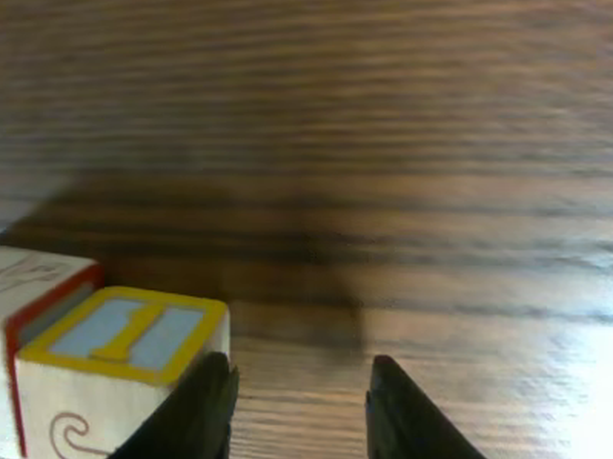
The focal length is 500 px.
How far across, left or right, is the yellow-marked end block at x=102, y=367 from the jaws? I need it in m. 0.033 m to the left
